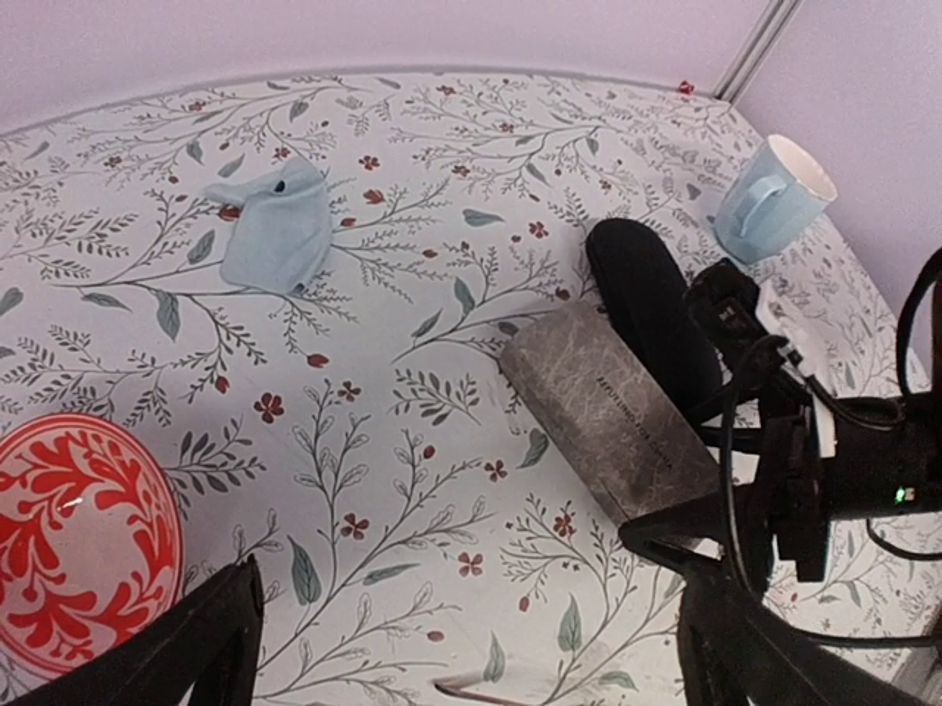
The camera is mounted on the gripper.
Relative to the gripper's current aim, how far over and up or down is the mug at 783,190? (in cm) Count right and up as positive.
(+26.0, +5.5)

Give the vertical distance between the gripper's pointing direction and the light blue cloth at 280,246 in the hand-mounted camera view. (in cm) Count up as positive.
+1.5

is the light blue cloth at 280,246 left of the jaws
Yes

